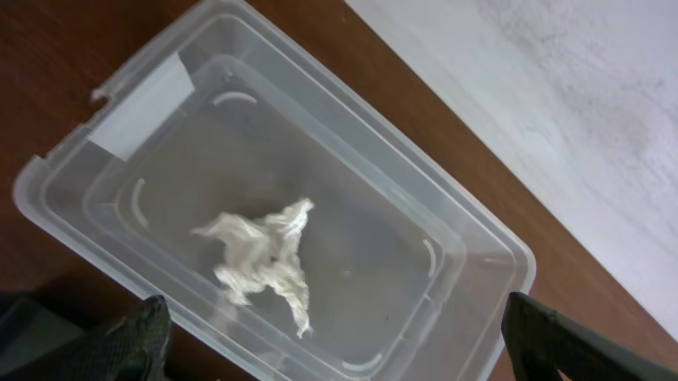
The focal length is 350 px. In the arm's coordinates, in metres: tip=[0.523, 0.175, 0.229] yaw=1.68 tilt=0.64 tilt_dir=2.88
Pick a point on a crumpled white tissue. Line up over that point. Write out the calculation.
Crumpled white tissue: pixel (265, 259)
Where the gripper would land: (274, 262)
Offset right in the picture ≈ -0.007 m
Offset up in the picture ≈ 0.002 m
Picture right, in the arm's axes = (cos(yaw), sin(yaw)) = (cos(1.68), sin(1.68)) = (-0.109, 0.994)
Picture up, in the arm's axes = (-sin(yaw), cos(yaw)) = (-0.994, -0.109)
Move = offset right · picture right + offset up · picture up = -0.007 · (-0.109, 0.994) + 0.002 · (-0.994, -0.109) = (-0.001, -0.007) m
Goal = tip + move = (0.523, 0.175) + (-0.001, -0.007) = (0.522, 0.168) m
Distance to move = √((-0.001)² + (-0.007)²) = 0.007 m
Lined up before the move (within 0.02 m)? 0.007 < 0.02, so yes
